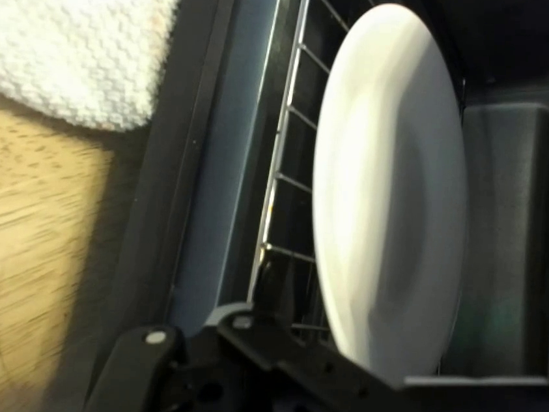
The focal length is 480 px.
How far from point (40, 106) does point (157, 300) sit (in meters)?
0.08

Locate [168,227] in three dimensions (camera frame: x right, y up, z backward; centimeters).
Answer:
(-3.9, -0.8, -18.6)

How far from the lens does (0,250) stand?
171mm

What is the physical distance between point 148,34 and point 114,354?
0.403 ft

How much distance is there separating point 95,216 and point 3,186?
3.5cm

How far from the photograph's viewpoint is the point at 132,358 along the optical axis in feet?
0.34

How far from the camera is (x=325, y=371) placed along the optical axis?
90mm

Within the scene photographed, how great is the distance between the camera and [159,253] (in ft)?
0.60

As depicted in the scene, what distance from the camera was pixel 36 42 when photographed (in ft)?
0.54

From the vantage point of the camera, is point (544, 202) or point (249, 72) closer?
point (249, 72)

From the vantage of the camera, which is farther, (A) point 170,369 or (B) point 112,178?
(B) point 112,178

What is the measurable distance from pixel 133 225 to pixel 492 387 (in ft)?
0.44

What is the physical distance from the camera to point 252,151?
0.650 feet

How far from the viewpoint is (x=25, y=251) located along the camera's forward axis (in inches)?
6.97

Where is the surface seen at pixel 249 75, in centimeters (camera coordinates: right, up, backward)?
(-1.0, 5.5, -20.6)

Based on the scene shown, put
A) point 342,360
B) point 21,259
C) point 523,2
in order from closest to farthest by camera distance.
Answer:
point 342,360 → point 21,259 → point 523,2

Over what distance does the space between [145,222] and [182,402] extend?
0.283 feet

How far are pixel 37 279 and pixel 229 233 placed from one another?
6.9 cm

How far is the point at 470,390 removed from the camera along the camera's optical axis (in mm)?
90

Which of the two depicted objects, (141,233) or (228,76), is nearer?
(141,233)

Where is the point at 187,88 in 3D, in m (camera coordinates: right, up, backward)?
(-0.034, 0.047, -0.197)

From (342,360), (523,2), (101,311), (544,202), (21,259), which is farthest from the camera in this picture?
(544,202)

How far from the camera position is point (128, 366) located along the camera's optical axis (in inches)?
4.03
